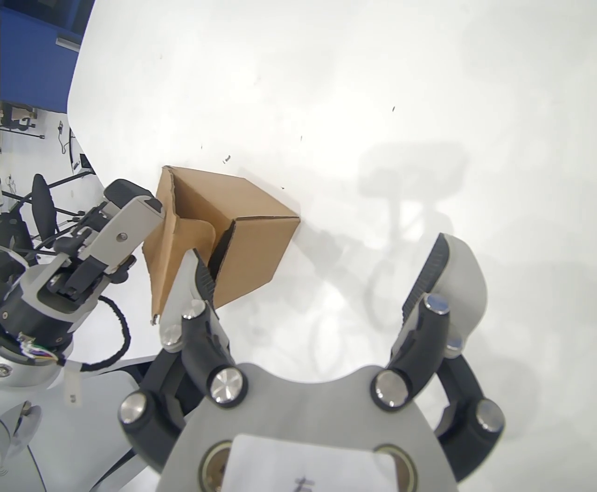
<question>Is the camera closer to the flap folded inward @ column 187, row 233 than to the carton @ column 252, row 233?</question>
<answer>Yes</answer>
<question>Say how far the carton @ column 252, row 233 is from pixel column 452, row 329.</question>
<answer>Roughly 4.6 inches in a straight line.</answer>
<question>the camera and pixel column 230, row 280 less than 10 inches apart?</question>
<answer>Yes</answer>
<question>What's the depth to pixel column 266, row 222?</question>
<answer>6.1 inches, roughly.</answer>
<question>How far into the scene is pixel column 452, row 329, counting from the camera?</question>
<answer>Approximately 2.9 inches.</answer>
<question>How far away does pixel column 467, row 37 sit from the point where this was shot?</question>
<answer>Somewhere near 5.4 inches.</answer>
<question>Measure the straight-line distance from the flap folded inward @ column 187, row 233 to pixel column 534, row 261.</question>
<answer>Best guess: 8.3 inches.</answer>
